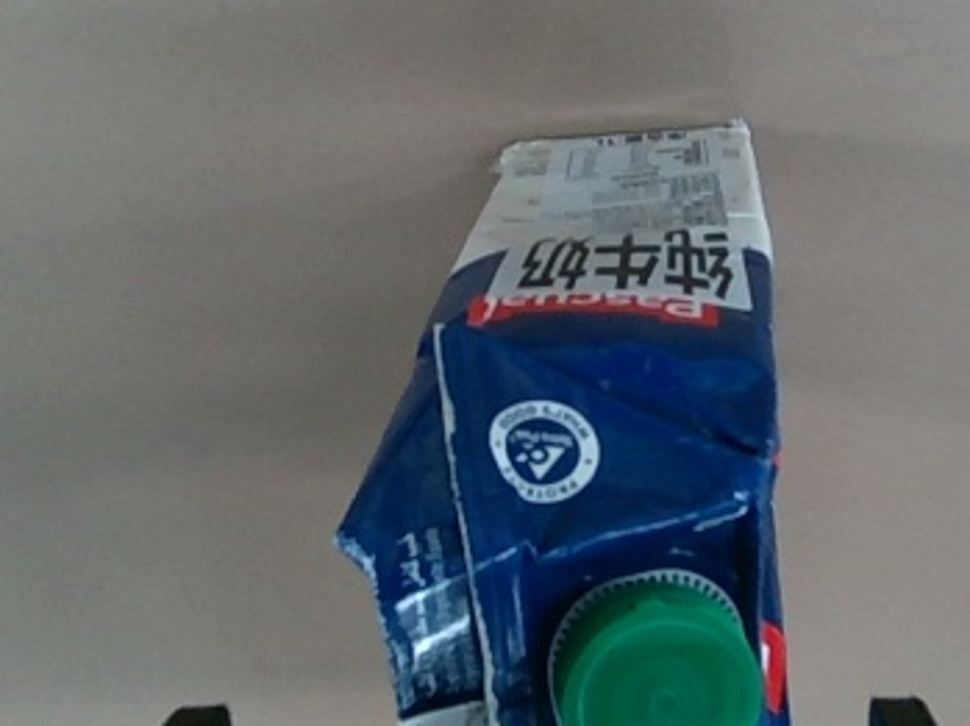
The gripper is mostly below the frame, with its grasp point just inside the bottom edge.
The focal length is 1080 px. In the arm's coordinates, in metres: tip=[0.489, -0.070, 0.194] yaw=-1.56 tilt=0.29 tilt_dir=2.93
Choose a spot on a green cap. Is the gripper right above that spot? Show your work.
Green cap: pixel (654, 702)
Going straight down, the gripper lands at: (552, 718)
Error right in the image ≈ 0.016 m
Error up in the image ≈ 0.006 m
Image right, in the arm's axes = (cos(yaw), sin(yaw)) = (cos(-1.56), sin(-1.56)) = (0.011, -1.000)
Image up, in the arm's axes = (-sin(yaw), cos(yaw)) = (1.000, 0.011)
Move = error right * image right + error up * image up = 0.016 * (0.011, -1.000) + 0.006 * (1.000, 0.011) = (0.006, -0.016) m
New position = tip + move = (0.489, -0.070) + (0.006, -0.016) = (0.495, -0.086) m
Length of the move = sqrt(0.006^2 + (-0.016)^2) = 0.017 m
Lined up (within 0.02 m)? 0.017 < 0.02, so yes
